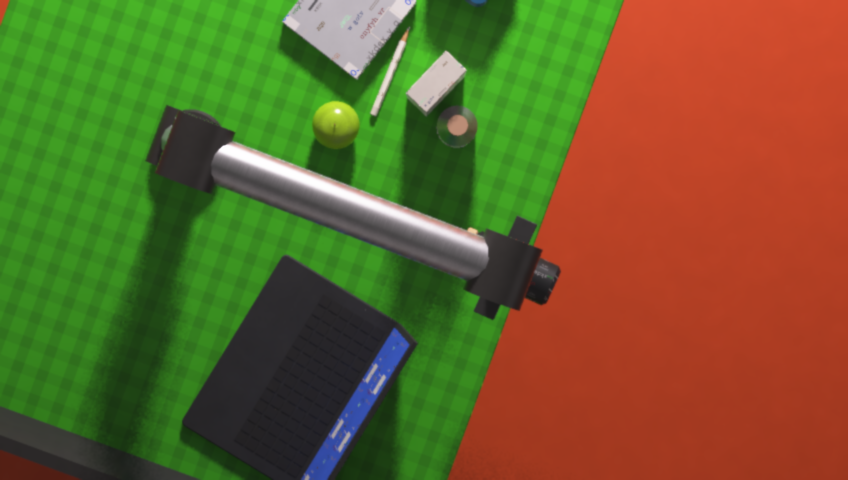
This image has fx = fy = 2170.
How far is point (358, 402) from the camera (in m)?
3.272
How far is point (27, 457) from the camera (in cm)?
311.9
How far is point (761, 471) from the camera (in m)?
4.156
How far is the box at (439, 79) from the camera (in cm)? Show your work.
Physical size ≈ 8.8 cm
Endpoints: (415, 105), (456, 62)
Size in the image = sqrt((456 - 415)^2 + (105 - 62)^2) = 59 px
Depth = focal length * physical size / size in the image = 2170 * 8.8 / 59 = 323.7 cm
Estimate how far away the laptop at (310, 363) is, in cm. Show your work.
Physical size ≈ 30.5 cm
Endpoints: (249, 464), (352, 295)
Size in the image = sqrt((352 - 249)^2 + (464 - 295)^2) = 198 px
Depth = focal length * physical size / size in the image = 2170 * 30.5 / 198 = 334.3 cm
